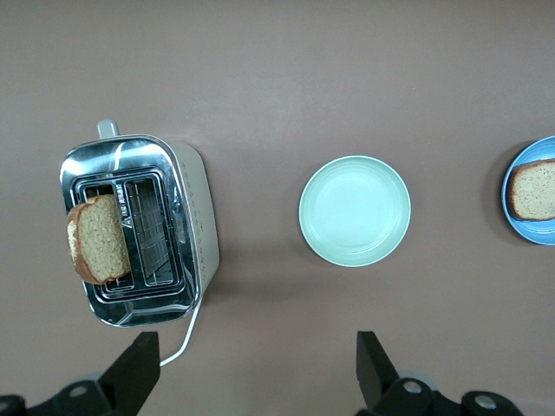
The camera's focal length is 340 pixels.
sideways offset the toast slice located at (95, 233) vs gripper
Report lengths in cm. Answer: left 21.3
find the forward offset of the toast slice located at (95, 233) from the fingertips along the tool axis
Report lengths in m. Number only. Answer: 0.241
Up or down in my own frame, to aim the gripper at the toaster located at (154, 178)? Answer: up
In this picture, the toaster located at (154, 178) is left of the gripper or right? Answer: left
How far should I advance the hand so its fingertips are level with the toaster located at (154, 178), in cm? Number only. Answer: 26.1
